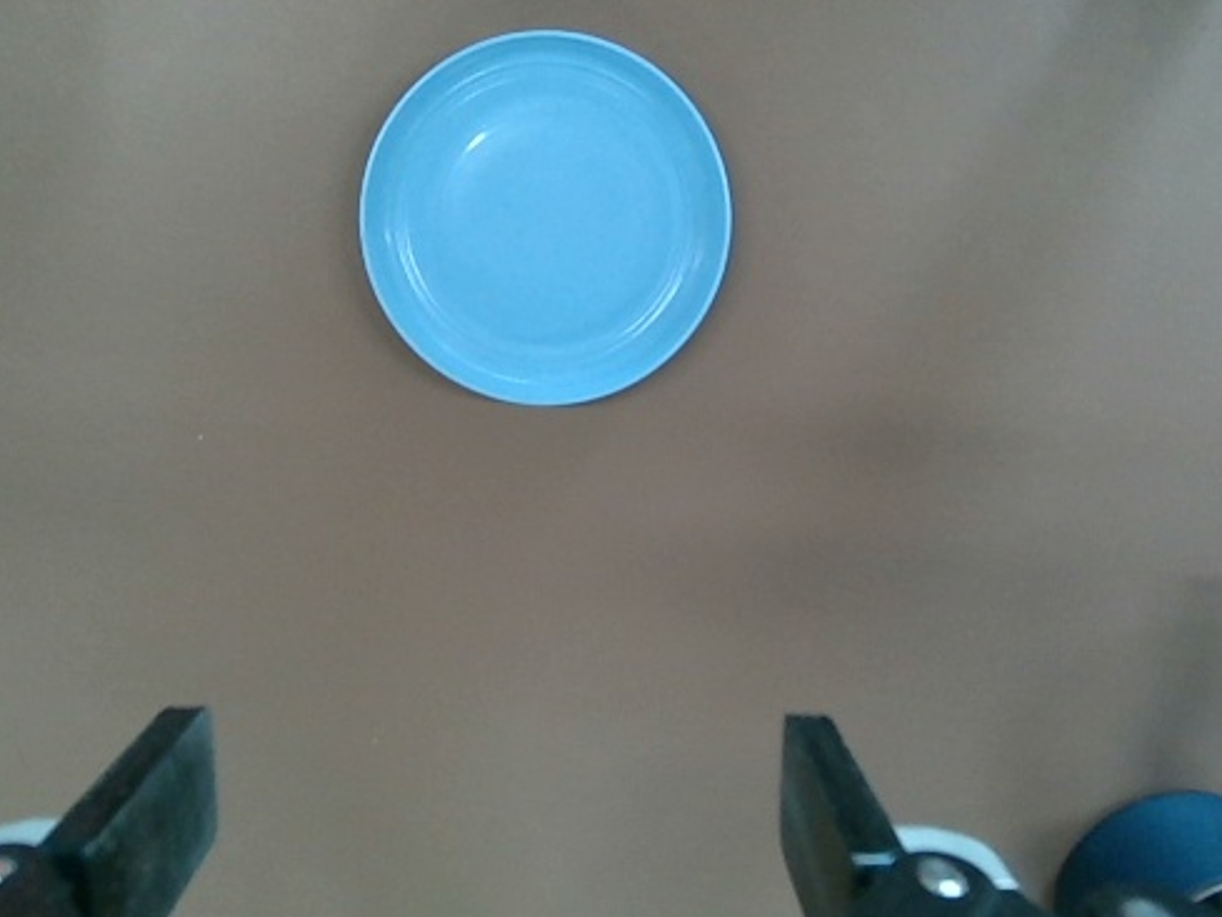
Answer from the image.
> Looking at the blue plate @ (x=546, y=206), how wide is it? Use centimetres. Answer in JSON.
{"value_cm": 20.0}
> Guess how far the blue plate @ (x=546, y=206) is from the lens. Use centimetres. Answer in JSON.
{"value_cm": 53.3}
